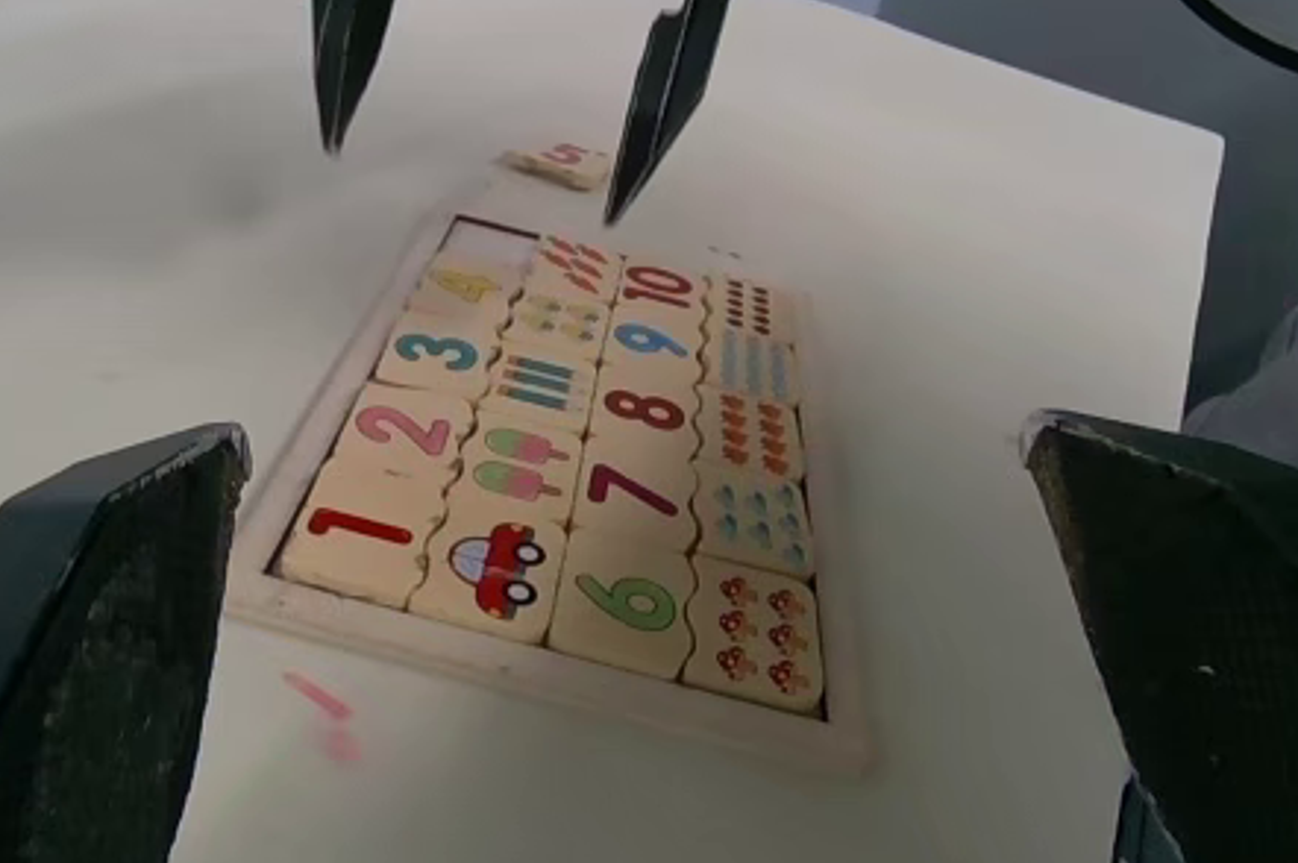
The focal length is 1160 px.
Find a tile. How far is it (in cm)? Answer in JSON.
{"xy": [626, 594], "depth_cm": 24.0}
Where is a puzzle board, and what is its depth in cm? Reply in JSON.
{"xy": [535, 491], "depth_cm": 26.2}
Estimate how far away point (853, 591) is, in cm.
26.1
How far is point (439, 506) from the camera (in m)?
0.25
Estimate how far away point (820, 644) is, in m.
0.24
